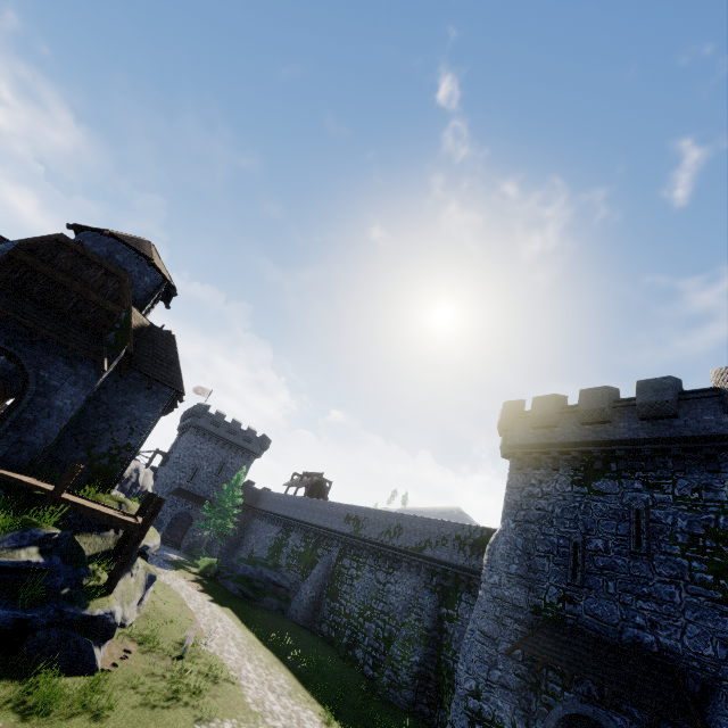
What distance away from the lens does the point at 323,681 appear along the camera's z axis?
60.4 feet

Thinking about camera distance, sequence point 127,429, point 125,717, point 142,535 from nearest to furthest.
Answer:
point 125,717, point 142,535, point 127,429

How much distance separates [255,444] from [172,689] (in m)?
42.3

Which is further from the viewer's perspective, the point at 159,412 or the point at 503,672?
the point at 159,412

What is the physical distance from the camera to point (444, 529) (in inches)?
987

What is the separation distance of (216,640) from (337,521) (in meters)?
17.8

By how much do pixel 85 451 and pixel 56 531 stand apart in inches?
286

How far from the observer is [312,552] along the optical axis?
36.7 meters

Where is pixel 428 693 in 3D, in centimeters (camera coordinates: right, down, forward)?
(357, 1828, 2020)

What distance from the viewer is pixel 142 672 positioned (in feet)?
40.2

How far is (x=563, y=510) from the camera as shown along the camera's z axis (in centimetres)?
1711

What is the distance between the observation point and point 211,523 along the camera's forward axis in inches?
1576

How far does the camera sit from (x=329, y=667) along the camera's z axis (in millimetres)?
21328

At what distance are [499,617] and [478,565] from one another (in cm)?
568

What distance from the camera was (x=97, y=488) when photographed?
649 inches

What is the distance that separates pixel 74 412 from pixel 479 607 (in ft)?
64.6

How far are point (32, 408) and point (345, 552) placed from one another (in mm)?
26469

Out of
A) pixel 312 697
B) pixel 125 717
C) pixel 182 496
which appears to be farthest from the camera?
pixel 182 496

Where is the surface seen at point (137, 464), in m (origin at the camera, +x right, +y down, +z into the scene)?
(-15.97, 7.08, 25.61)

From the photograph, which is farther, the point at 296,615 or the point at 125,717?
the point at 296,615

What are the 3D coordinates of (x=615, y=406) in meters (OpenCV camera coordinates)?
(11.93, 2.02, 17.23)

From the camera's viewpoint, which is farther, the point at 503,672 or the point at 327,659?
the point at 327,659

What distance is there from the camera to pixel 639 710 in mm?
11906
